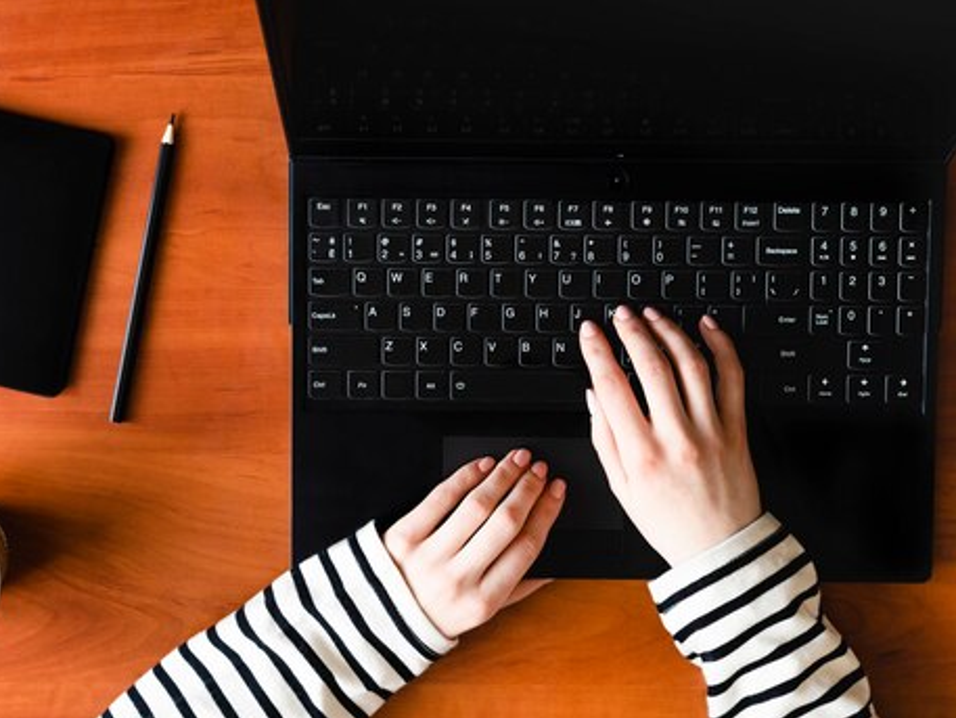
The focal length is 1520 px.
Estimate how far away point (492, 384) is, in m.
0.828
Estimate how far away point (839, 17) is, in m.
0.708
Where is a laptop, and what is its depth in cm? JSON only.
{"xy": [636, 210], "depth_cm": 82.4}
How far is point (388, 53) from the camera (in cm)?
74.0
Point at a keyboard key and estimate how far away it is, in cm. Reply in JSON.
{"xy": [519, 388], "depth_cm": 83.0}
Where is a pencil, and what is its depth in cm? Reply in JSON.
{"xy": [143, 275], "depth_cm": 84.6}
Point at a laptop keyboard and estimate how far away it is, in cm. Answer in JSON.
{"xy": [588, 264], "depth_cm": 82.7}
